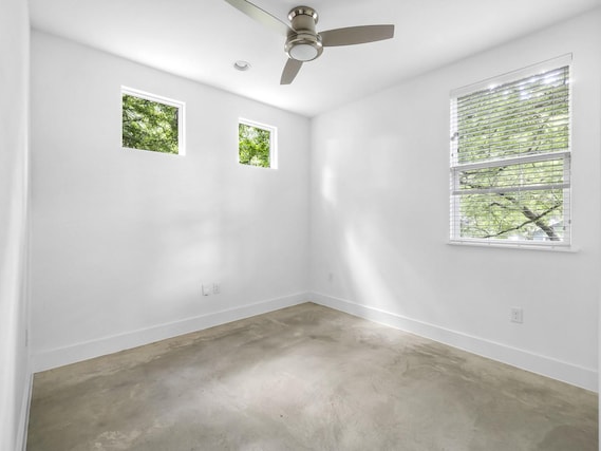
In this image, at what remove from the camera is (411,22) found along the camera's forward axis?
2.28 metres

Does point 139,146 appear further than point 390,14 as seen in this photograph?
Yes

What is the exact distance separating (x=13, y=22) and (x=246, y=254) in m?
2.82

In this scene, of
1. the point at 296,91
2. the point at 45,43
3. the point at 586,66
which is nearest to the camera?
the point at 586,66

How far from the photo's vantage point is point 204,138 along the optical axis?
3.44 m

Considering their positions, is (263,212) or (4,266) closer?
(4,266)

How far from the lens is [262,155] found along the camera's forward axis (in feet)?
13.3

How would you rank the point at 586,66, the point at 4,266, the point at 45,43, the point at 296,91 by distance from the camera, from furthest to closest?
the point at 296,91, the point at 45,43, the point at 586,66, the point at 4,266

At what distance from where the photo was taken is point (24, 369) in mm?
2026

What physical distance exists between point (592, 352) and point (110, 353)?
3.92m

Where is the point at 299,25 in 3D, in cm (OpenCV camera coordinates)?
(0, -137, 207)

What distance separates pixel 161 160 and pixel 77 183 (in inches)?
29.0

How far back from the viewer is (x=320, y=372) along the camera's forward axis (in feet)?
8.02

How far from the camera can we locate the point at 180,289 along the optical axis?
3.27 metres

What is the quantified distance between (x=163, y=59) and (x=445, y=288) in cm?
351

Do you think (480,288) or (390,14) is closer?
(390,14)

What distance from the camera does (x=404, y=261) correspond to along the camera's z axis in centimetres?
331

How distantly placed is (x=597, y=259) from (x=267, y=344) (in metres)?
2.78

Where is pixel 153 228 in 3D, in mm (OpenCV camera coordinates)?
(-1464, 32, 3096)

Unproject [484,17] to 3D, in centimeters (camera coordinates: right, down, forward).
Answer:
(138, -156, 220)

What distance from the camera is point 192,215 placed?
336 centimetres

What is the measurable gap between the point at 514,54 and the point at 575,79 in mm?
528

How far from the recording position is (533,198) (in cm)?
240
